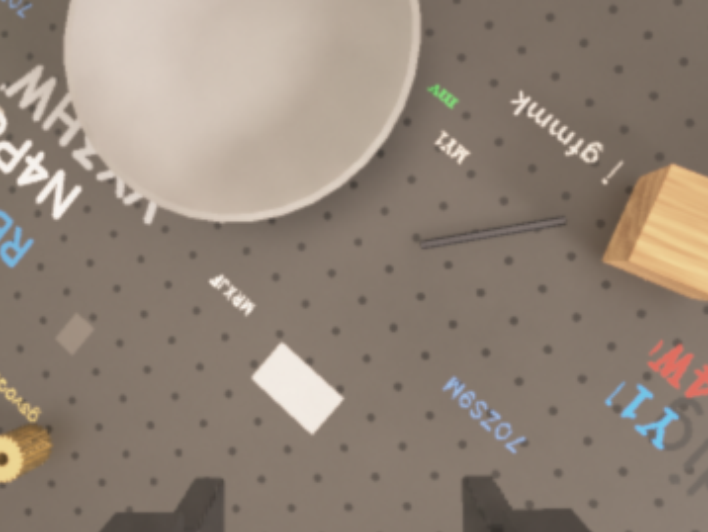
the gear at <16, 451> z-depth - 0.28 meters
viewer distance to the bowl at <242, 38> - 0.28 meters
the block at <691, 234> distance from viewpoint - 0.23 meters
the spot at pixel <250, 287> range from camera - 0.29 meters
